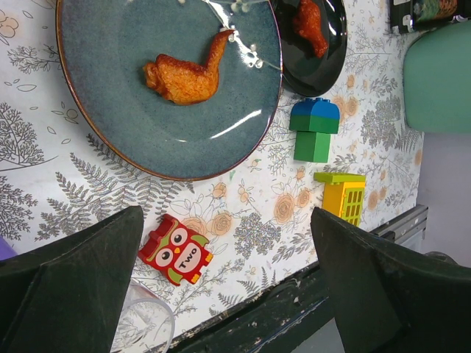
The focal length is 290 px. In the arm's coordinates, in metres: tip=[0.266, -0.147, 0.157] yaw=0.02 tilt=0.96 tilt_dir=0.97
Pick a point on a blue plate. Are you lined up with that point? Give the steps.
Blue plate: pixel (108, 38)
Where the gripper would land if it went straight down: (128, 181)
Offset right in the picture: about -0.017 m
Offset up in the picture: about 0.111 m
Picture right, in the arm's axes = (cos(yaw), sin(yaw)) = (cos(0.02), sin(0.02)) = (1.000, 0.020)
Picture up, in the arm's axes = (-sin(yaw), cos(yaw)) = (-0.020, 1.000)
Move = offset right * picture right + offset up * picture up = -0.017 * (1.000, 0.020) + 0.111 * (-0.020, 1.000) = (-0.019, 0.111) m
Target = tip + move = (0.266, -0.147) + (-0.019, 0.111) = (0.247, -0.036) m
Distance to move = sqrt((-0.019)^2 + 0.111^2) = 0.113 m
Lined up (within 0.02 m)? 0.113 >= 0.02, so no
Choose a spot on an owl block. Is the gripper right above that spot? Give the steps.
Owl block: pixel (174, 250)
Where the gripper would land if it went straight down: (128, 181)
Offset right in the picture: about 0.035 m
Offset up in the picture: about -0.068 m
Picture right, in the arm's axes = (cos(yaw), sin(yaw)) = (cos(0.02), sin(0.02)) = (1.000, 0.020)
Picture up, in the arm's axes = (-sin(yaw), cos(yaw)) = (-0.020, 1.000)
Move = offset right * picture right + offset up * picture up = 0.035 * (1.000, 0.020) + (-0.068) * (-0.020, 1.000) = (0.036, -0.067) m
Target = tip + move = (0.266, -0.147) + (0.036, -0.067) = (0.302, -0.214) m
Distance to move = sqrt(0.036^2 + (-0.067)^2) = 0.076 m
Lined up (within 0.02 m)? 0.076 >= 0.02, so no
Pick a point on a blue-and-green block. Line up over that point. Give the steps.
Blue-and-green block: pixel (313, 145)
Where the gripper would land if it went straight down: (128, 181)
Offset right in the picture: about 0.224 m
Offset up in the picture: about 0.029 m
Picture right, in the arm's axes = (cos(yaw), sin(yaw)) = (cos(0.02), sin(0.02)) = (1.000, 0.020)
Picture up, in the arm's axes = (-sin(yaw), cos(yaw)) = (-0.020, 1.000)
Move = offset right * picture right + offset up * picture up = 0.224 * (1.000, 0.020) + 0.029 * (-0.020, 1.000) = (0.223, 0.033) m
Target = tip + move = (0.266, -0.147) + (0.223, 0.033) = (0.489, -0.114) m
Distance to move = sqrt(0.223^2 + 0.033^2) = 0.225 m
Lined up before the move (within 0.02 m)? 0.225 >= 0.02, so no
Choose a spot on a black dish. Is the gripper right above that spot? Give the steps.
Black dish: pixel (311, 75)
Where the gripper would land if it went straight down: (128, 181)
Offset right in the picture: about 0.234 m
Offset up in the picture: about 0.117 m
Picture right, in the arm's axes = (cos(yaw), sin(yaw)) = (cos(0.02), sin(0.02)) = (1.000, 0.020)
Picture up, in the arm's axes = (-sin(yaw), cos(yaw)) = (-0.020, 1.000)
Move = offset right * picture right + offset up * picture up = 0.234 * (1.000, 0.020) + 0.117 * (-0.020, 1.000) = (0.232, 0.122) m
Target = tip + move = (0.266, -0.147) + (0.232, 0.122) = (0.498, -0.025) m
Distance to move = sqrt(0.232^2 + 0.122^2) = 0.262 m
Lined up (within 0.02 m)? 0.262 >= 0.02, so no
